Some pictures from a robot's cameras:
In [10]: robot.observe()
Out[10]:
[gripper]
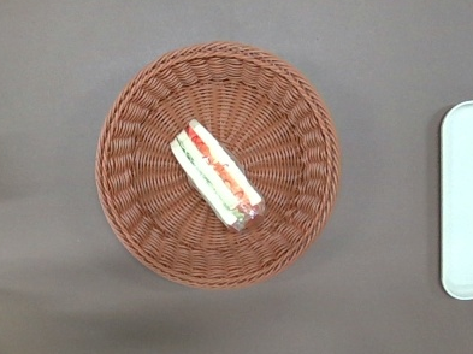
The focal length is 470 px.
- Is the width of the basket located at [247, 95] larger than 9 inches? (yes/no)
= Yes.
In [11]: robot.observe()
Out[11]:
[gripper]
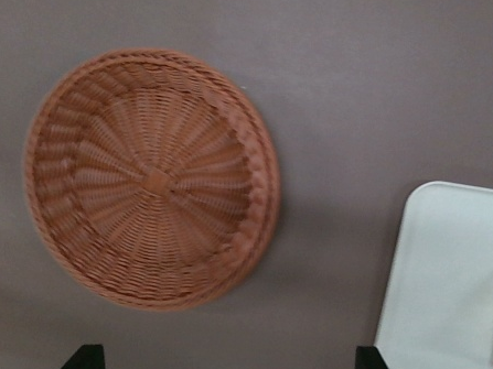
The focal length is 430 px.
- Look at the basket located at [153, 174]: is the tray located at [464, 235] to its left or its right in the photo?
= right
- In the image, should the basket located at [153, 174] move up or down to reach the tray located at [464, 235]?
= down
